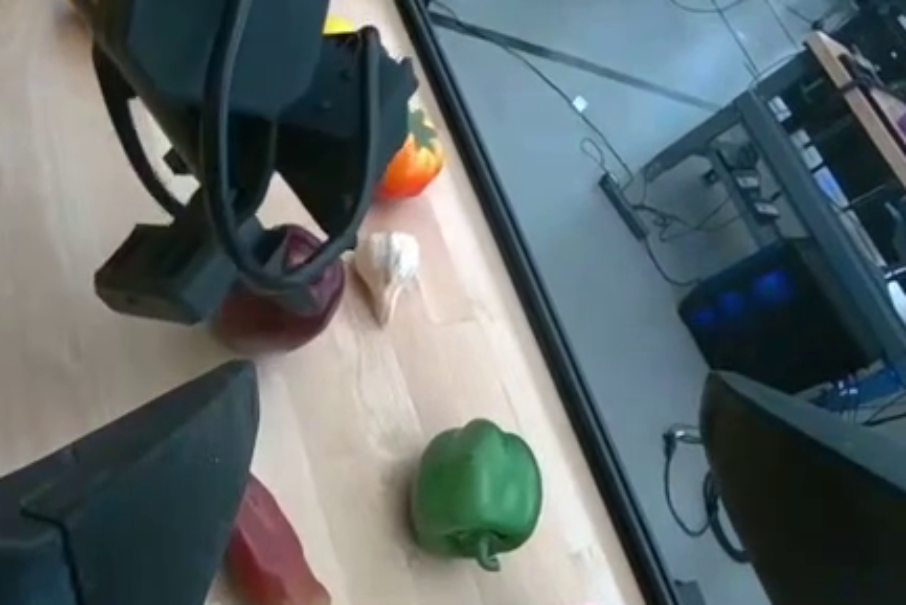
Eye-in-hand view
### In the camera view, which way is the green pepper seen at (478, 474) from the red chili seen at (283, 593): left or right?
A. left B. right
B

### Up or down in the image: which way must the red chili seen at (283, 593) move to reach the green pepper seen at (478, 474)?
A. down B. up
B

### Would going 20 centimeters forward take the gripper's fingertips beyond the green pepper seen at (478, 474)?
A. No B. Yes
A

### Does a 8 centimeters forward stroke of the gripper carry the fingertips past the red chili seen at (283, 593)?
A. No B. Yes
A

